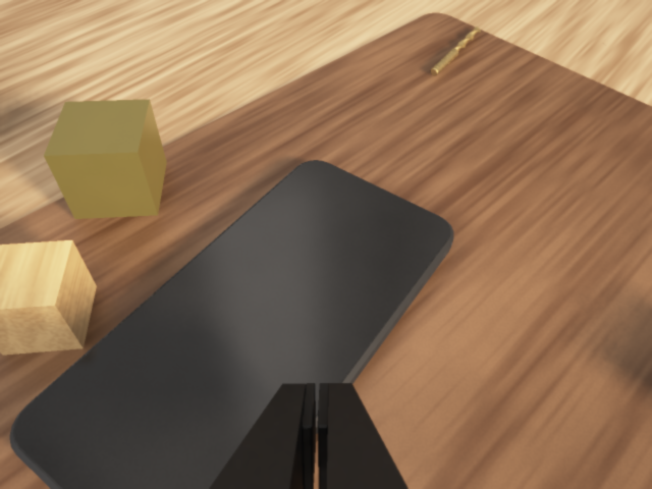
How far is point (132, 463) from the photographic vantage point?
0.15 meters

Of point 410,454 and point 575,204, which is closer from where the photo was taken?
point 410,454

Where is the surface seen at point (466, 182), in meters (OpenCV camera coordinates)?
(0.063, -0.028, 0.240)

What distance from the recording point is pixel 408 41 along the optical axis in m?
0.32

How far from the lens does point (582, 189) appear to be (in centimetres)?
23.9

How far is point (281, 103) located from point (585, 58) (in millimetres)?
184

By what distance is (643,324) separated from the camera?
193 mm

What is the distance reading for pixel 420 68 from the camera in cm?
30.1

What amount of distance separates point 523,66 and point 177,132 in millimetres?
196

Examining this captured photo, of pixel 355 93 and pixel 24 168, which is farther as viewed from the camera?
pixel 355 93

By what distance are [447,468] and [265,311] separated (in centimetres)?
7.6

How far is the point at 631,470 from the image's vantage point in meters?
0.16

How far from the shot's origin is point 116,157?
0.20 metres

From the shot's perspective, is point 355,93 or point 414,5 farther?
point 414,5

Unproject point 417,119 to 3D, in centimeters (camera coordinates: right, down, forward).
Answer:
(4.6, -6.3, 27.0)

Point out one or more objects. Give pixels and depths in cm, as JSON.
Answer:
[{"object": "phone", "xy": [235, 335], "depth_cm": 17.8}, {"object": "cube", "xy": [44, 297], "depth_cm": 16.4}]

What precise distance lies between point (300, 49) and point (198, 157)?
0.361 feet

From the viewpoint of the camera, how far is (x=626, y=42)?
32.8cm
